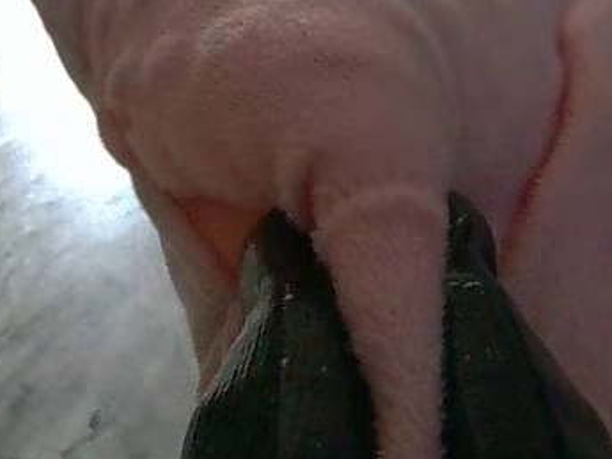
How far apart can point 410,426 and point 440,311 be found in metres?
0.011

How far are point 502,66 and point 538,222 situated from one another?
29 mm

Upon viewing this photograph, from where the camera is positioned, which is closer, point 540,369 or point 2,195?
point 540,369

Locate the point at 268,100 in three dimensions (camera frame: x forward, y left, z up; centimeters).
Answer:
(8.1, 0.4, 1.5)

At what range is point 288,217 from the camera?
0.081 meters

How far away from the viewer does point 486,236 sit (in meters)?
0.079

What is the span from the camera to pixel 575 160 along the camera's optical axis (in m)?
0.117

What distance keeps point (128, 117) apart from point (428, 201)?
5.5cm

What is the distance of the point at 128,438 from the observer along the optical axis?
703 millimetres

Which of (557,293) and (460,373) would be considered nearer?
(460,373)

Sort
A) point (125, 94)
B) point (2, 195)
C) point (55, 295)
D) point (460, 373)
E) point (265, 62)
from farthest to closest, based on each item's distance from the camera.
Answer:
point (2, 195)
point (55, 295)
point (125, 94)
point (265, 62)
point (460, 373)

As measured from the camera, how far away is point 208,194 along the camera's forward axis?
96mm

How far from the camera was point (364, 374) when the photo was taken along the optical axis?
2.49 inches

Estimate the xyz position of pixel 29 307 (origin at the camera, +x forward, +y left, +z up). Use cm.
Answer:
(83.6, 31.7, -8.9)

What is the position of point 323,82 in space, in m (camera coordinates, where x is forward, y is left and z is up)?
(0.079, -0.002, 0.016)

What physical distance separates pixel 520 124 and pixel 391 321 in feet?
0.209

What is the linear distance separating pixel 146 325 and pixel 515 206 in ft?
2.498

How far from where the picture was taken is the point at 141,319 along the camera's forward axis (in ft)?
2.748

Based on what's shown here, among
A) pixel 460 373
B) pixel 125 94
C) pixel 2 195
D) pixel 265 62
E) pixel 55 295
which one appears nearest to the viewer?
pixel 460 373

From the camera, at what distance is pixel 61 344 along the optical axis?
31.28 inches

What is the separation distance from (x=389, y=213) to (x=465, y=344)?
14 millimetres

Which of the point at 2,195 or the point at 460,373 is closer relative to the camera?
the point at 460,373

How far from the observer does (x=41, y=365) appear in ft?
2.521
